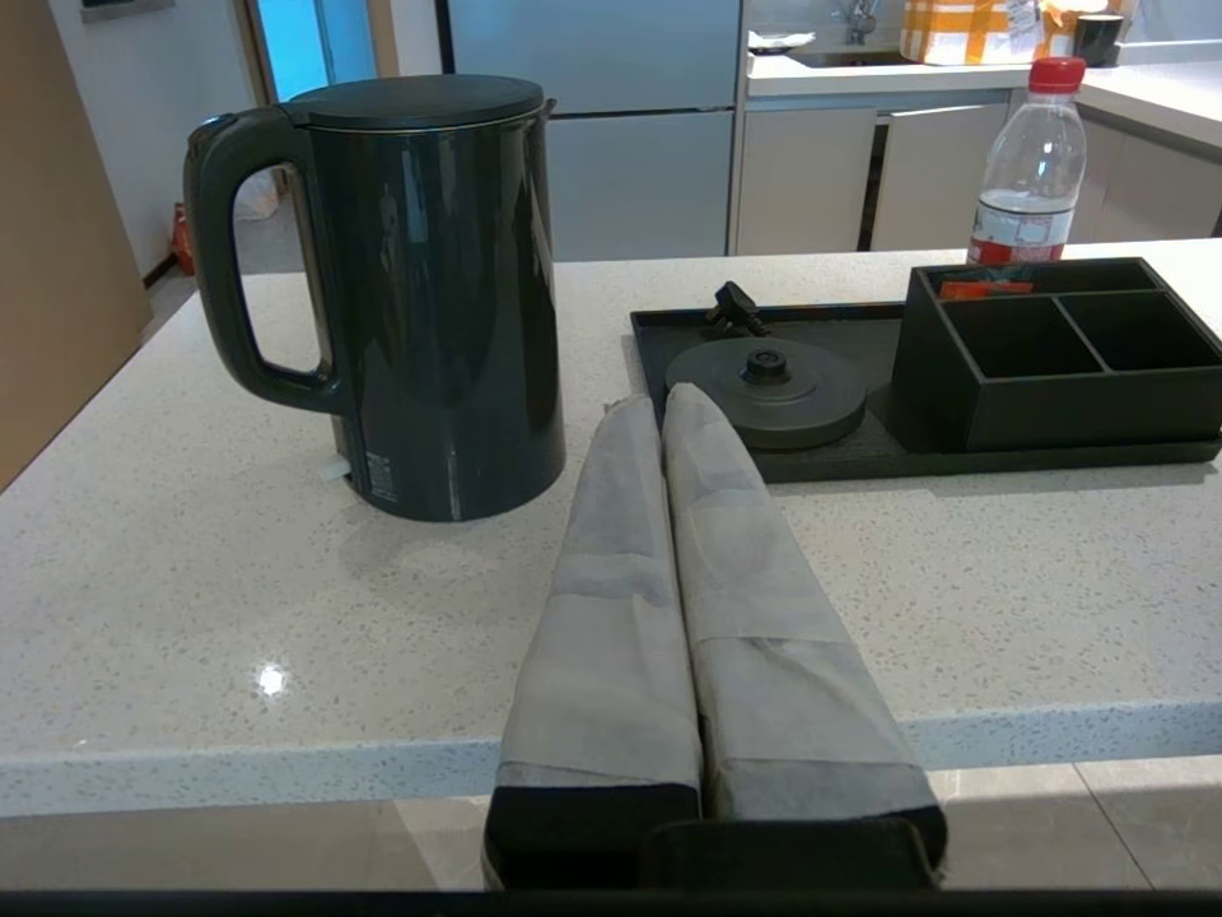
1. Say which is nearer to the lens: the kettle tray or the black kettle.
the black kettle
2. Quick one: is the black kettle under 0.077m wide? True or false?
false
